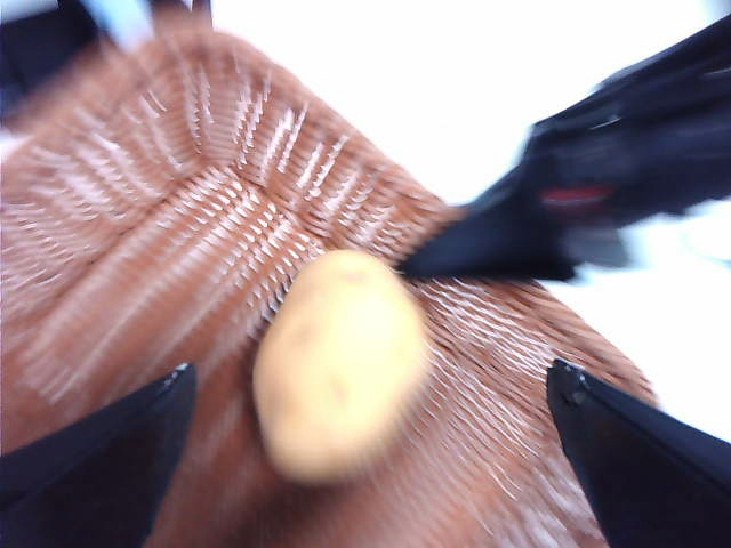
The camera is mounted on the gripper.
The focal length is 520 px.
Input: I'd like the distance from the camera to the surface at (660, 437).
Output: 3.0 in
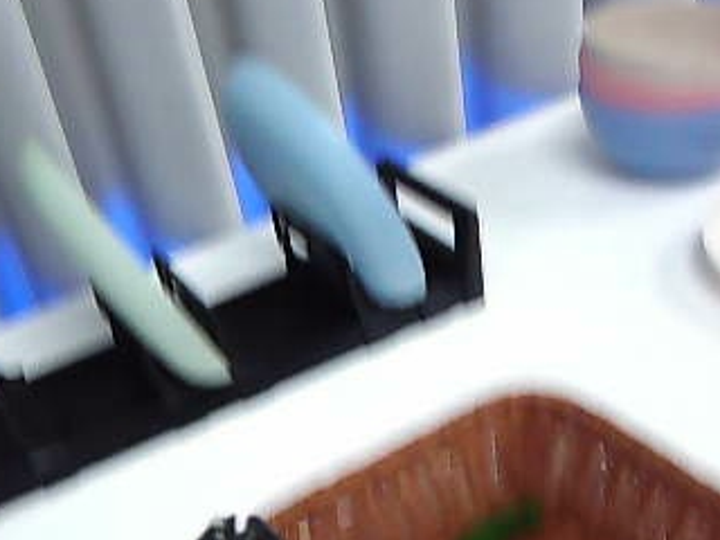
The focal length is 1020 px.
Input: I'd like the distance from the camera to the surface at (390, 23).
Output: 36.8 in
